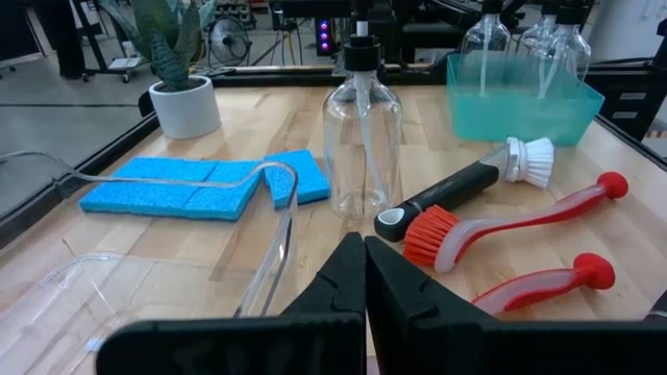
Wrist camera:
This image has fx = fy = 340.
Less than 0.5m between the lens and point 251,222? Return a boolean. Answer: true
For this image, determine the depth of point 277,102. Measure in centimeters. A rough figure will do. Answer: 66cm
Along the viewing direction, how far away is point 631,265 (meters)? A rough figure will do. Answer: 0.30m
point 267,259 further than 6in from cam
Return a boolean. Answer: true
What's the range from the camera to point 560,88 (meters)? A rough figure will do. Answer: 0.51m
